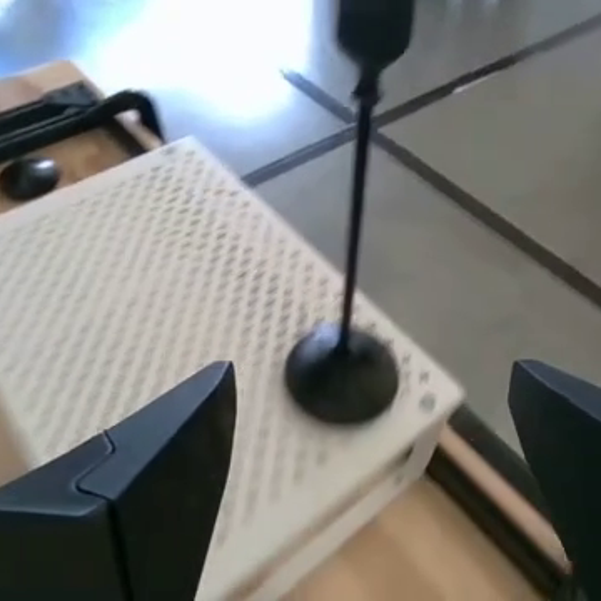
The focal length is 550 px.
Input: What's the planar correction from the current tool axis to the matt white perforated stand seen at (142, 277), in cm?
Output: 14.5 left and 6.1 down
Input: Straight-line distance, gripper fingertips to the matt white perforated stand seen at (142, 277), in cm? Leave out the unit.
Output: 30.3
